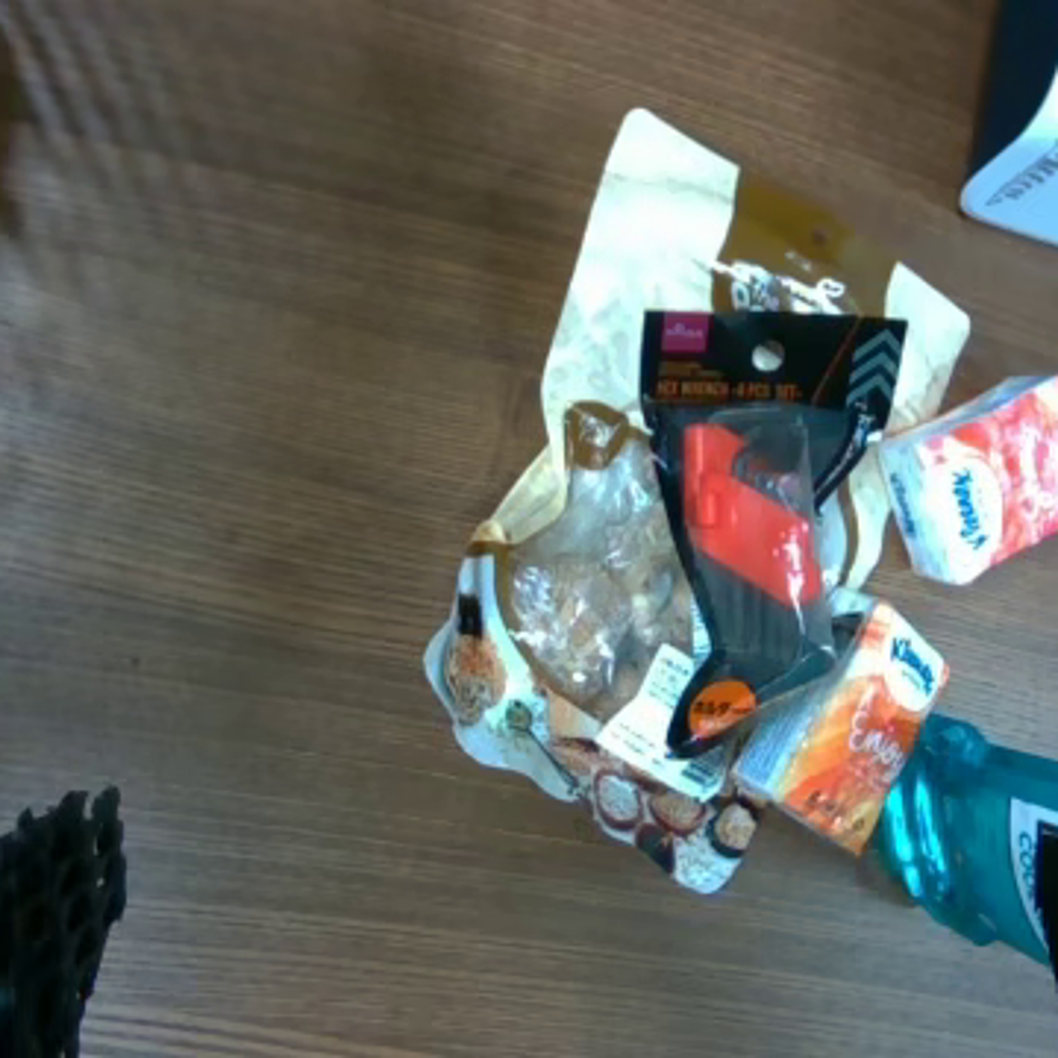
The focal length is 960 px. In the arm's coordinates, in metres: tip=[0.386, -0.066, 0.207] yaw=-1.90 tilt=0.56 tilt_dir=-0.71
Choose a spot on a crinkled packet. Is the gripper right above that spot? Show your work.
Crinkled packet: at (556, 662)
Spot straight below the gripper: (414, 676)
Gap right in the picture ≈ 0.040 m
Gap up in the picture ≈ 0.006 m
Picture right, in the arm's axes = (cos(yaw), sin(yaw)) = (cos(-1.90), sin(-1.90)) = (-0.323, -0.946)
Picture up, in the arm's axes = (-sin(yaw), cos(yaw)) = (0.946, -0.323)
Move = gap right × picture right + gap up × picture up = 0.040 × (-0.323, -0.946) + 0.006 × (0.946, -0.323) = (-0.007, -0.040) m
Target = tip + move = (0.386, -0.066) + (-0.007, -0.040) = (0.379, -0.106) m
Distance to move = √((-0.007)² + (-0.040)²) = 0.041 m
Lined up (within 0.02 m)? 0.041 ≥ 0.02, so no
